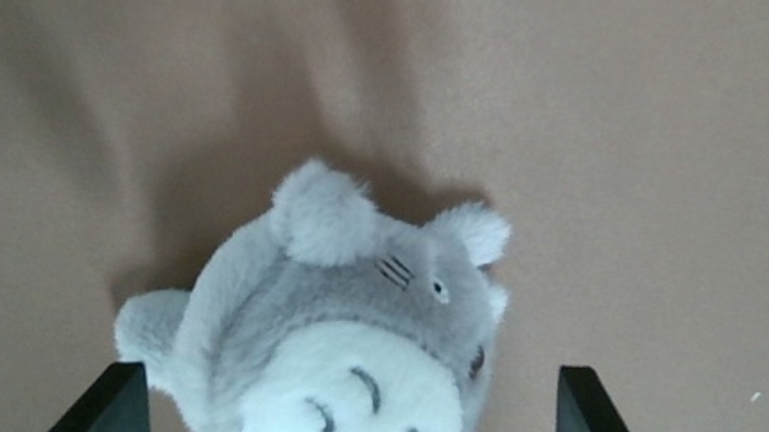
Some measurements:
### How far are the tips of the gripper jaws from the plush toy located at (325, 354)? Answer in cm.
1.8

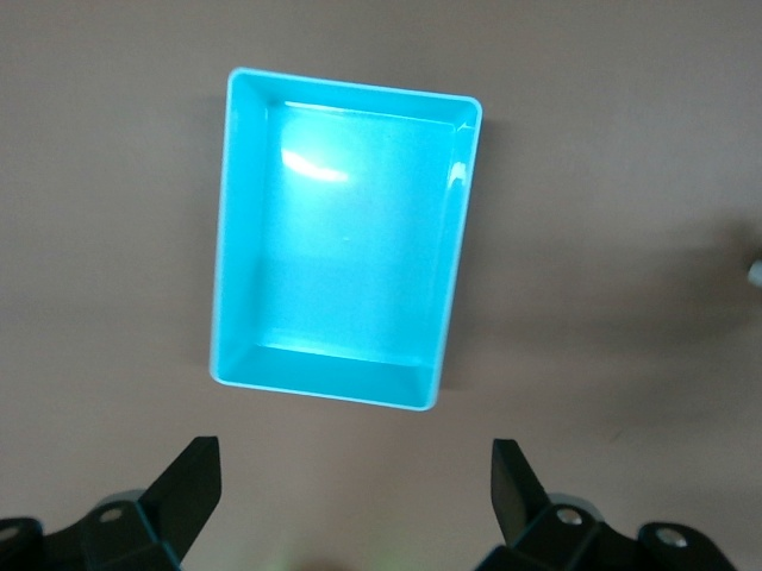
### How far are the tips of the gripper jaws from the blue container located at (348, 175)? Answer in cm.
43.2

